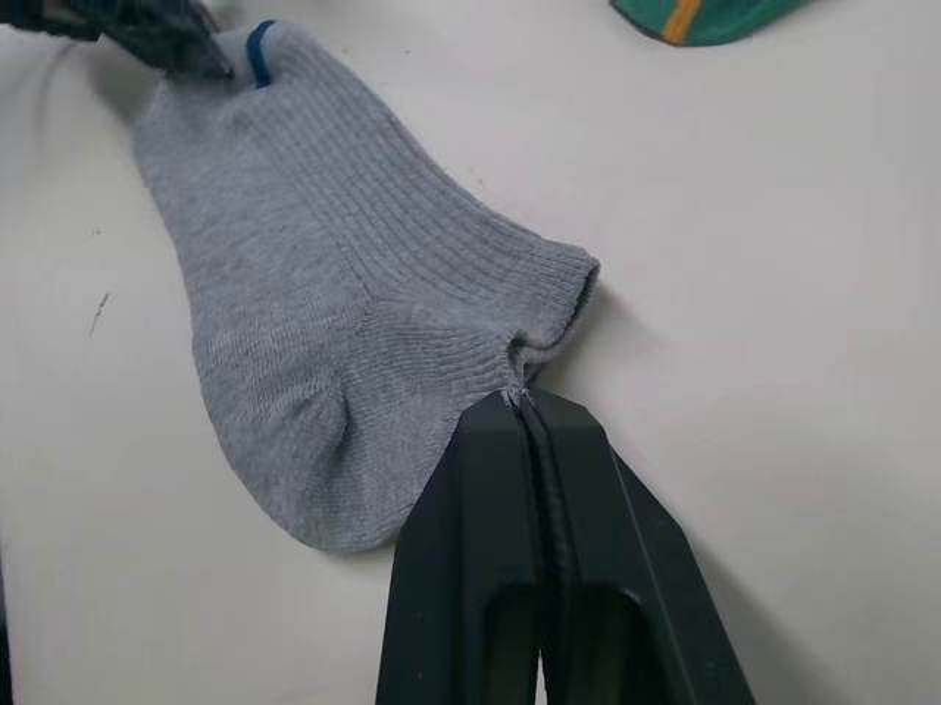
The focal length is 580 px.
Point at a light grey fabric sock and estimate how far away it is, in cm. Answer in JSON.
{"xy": [368, 301], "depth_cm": 13.9}
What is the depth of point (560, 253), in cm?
12.3
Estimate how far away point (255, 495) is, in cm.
12.6
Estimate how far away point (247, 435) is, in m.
0.129
